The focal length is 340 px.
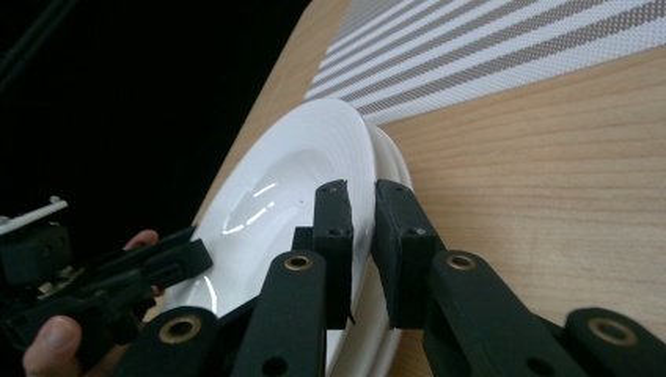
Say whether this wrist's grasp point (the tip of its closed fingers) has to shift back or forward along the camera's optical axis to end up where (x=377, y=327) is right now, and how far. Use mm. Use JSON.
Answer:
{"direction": "back", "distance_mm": 23}

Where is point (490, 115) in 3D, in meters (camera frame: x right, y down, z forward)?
(0.081, -0.037, 0.173)

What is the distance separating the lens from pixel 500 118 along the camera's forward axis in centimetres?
16.7

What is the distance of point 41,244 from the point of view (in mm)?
228

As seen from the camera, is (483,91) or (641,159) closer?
(641,159)

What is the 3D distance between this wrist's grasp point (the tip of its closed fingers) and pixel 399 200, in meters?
0.026

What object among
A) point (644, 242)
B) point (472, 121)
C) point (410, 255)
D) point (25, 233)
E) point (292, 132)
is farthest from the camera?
point (25, 233)

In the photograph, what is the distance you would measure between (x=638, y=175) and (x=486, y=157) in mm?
59

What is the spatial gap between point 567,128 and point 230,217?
198 mm

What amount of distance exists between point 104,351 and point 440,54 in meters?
0.304

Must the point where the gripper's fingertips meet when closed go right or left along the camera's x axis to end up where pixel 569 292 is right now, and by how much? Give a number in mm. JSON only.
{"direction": "right", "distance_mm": 70}

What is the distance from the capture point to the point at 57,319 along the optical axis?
0.672ft

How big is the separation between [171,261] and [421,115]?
193 mm

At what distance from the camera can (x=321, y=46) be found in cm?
43.8

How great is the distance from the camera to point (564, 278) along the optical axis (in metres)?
0.115

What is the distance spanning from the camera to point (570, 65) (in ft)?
0.498

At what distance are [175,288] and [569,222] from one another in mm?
248

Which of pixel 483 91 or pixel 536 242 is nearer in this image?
pixel 536 242

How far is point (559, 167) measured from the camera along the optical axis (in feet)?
0.440

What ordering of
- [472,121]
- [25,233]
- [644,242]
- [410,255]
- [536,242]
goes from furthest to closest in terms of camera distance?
1. [25,233]
2. [472,121]
3. [536,242]
4. [644,242]
5. [410,255]

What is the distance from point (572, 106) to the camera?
142 mm

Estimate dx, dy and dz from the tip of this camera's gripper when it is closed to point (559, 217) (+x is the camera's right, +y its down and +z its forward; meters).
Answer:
(0.075, 0.004, 0.013)

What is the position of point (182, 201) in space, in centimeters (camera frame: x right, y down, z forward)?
(-53.1, 4.9, 121.1)

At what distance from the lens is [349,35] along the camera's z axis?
1.248 feet

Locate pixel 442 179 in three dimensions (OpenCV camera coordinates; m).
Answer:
(0.057, -0.004, 0.177)

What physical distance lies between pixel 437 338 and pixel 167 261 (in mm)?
213

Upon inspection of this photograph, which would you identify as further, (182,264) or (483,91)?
(182,264)
